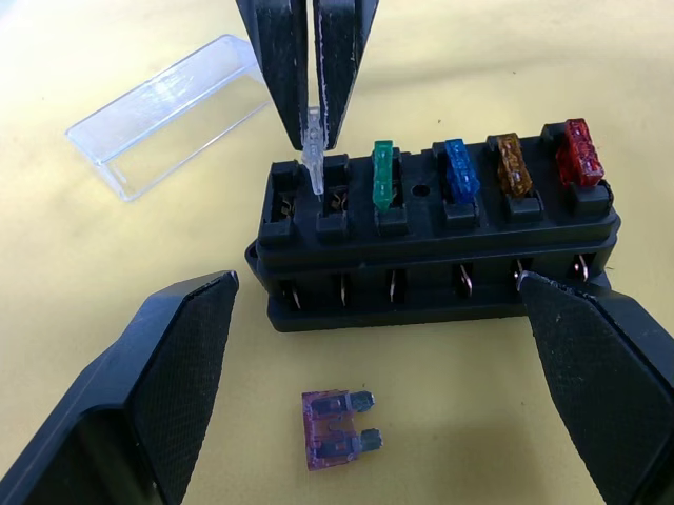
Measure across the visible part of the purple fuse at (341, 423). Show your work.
True size ≈ 1.8 cm
Opposite edges: (339, 390), (345, 463)
Apparent size = √((345 − 339)² + (463 − 390)²) = 73 px
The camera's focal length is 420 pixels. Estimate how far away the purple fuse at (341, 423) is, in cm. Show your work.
Depth = focal length × true size / apparent size = 420 × 1.8 / 73 = 10.4 cm
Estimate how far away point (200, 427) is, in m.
0.078
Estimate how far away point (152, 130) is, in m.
0.204
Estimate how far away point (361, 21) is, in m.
0.087
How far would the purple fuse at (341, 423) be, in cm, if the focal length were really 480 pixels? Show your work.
Depth = focal length × true size / apparent size = 480 × 1.8 / 73 = 11.8 cm
